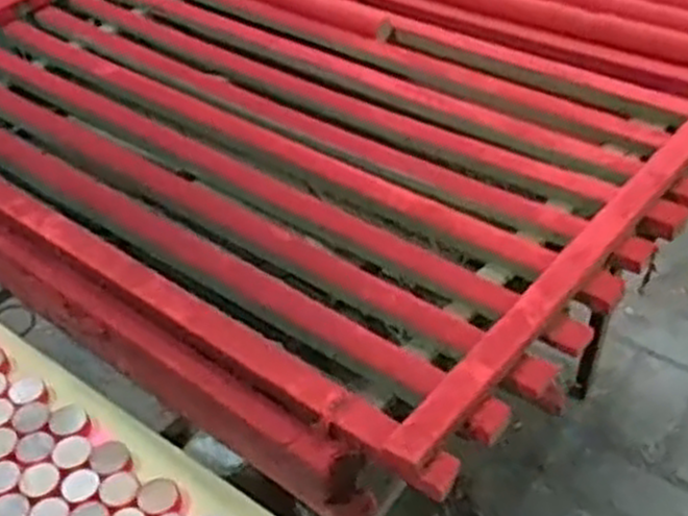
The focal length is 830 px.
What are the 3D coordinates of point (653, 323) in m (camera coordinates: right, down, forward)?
(0.533, 0.115, 1.415)

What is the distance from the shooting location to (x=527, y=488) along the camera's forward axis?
3.769 ft

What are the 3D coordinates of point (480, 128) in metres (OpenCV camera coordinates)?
(0.101, -0.094, 0.618)

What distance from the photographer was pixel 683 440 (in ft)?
3.949

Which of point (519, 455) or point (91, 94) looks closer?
point (91, 94)

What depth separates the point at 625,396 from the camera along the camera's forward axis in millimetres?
1277

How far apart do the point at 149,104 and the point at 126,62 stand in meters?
0.068

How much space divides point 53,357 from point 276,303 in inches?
6.57

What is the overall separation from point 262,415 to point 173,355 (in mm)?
70

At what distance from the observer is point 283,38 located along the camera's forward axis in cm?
74.3

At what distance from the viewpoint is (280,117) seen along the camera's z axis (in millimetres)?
651

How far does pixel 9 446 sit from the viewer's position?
0.481m

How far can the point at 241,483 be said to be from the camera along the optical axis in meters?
0.473

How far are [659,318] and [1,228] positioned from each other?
1163 millimetres

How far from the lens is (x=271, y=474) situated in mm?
449

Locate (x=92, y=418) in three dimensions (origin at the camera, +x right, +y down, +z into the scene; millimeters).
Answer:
(-151, 97, 499)

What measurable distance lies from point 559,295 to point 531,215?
0.088 metres

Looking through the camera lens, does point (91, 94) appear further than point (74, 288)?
Yes

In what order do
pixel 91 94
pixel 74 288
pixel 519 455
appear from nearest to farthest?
pixel 74 288, pixel 91 94, pixel 519 455

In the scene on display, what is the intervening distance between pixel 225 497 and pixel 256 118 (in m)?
0.311

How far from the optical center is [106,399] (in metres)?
0.517

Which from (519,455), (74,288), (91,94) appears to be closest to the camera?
(74,288)
